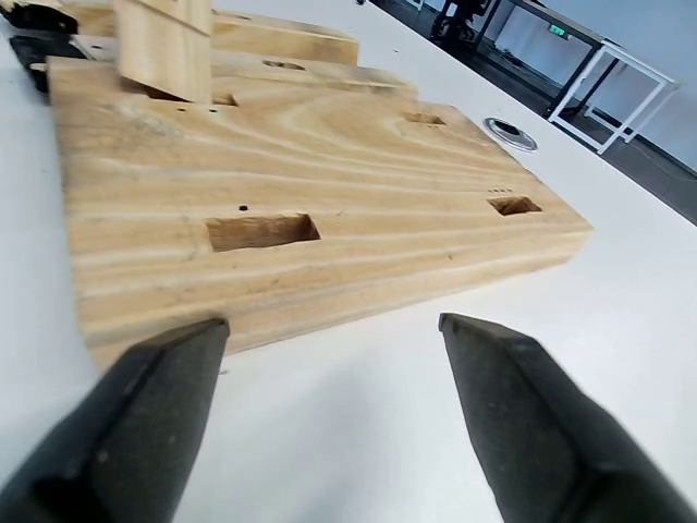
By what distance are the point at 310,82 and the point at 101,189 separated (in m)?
0.166

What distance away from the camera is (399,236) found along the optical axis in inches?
5.64

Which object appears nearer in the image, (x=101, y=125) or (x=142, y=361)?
(x=142, y=361)

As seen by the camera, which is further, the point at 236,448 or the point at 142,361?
the point at 236,448

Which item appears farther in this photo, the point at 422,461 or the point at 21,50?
the point at 21,50

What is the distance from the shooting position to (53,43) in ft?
0.601

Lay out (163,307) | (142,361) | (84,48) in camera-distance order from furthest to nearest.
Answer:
(84,48) → (163,307) → (142,361)

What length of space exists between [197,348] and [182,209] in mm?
58

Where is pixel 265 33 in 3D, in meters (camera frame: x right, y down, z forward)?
(-0.059, -0.191, 0.248)

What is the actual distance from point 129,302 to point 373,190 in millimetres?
113

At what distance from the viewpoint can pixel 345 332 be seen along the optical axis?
13.9 cm

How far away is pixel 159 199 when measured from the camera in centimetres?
11.4

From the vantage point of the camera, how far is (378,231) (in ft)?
0.461

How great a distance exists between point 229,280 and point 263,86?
15.1 cm

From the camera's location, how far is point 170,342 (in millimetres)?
71

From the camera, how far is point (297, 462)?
107mm

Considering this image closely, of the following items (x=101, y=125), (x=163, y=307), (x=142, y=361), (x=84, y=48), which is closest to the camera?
(x=142, y=361)

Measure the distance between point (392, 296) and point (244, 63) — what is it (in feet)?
0.617

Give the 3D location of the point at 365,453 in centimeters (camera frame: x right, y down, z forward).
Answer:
(0.7, 5.7, 11.4)

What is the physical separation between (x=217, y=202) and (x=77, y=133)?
0.189 feet

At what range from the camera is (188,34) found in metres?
0.150

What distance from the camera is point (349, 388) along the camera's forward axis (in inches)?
4.97

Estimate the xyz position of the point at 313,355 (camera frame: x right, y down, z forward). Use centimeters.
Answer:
(-1.2, 2.7, 12.9)
